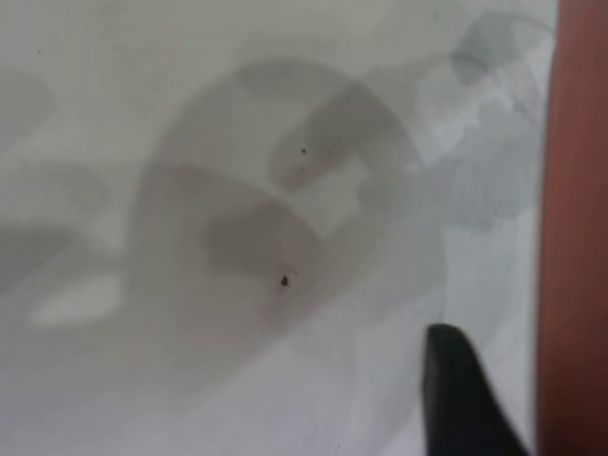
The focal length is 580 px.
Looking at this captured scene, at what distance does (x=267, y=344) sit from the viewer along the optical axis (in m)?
0.275

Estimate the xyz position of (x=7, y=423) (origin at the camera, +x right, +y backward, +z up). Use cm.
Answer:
(-11.2, -21.7, -7.0)

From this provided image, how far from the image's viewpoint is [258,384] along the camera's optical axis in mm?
271

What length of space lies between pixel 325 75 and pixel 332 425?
0.178 meters

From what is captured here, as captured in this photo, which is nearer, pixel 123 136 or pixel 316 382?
pixel 123 136

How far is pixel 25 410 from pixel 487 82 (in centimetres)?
30.7

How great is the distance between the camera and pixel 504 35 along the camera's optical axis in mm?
375

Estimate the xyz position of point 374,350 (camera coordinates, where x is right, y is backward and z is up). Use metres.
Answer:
(0.034, -0.307, -0.061)

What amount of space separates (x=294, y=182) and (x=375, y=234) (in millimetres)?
56

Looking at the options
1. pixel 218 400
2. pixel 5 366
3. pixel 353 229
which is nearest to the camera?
pixel 5 366

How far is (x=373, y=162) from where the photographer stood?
1.031ft

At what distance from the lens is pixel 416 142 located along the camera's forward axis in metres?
0.331

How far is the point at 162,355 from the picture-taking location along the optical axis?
24.9 cm

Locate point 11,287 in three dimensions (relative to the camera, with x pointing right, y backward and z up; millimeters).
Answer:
(-112, -221, -20)

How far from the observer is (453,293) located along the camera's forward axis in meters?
0.339

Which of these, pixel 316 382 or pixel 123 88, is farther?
pixel 316 382

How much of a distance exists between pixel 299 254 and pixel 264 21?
0.377 feet

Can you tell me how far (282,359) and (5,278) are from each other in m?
0.124

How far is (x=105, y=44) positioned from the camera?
0.805 feet

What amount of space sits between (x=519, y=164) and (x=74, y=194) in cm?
27.0

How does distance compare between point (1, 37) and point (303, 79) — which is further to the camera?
point (303, 79)

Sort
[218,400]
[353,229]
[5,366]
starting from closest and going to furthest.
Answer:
[5,366] → [218,400] → [353,229]

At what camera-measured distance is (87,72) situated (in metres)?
0.241
